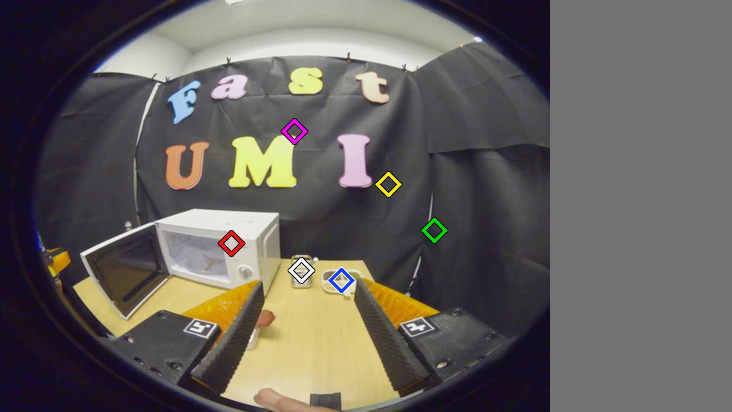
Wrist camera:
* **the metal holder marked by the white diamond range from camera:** 674 millimeters
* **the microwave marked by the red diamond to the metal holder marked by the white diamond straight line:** 334 millimeters
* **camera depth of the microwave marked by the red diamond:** 490 millimeters
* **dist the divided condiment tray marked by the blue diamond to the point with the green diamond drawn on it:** 586 millimeters
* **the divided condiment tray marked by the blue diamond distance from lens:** 597 millimeters
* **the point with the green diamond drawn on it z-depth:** 663 millimeters
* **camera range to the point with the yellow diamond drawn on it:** 794 millimeters
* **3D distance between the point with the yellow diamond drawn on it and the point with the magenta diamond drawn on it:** 576 millimeters
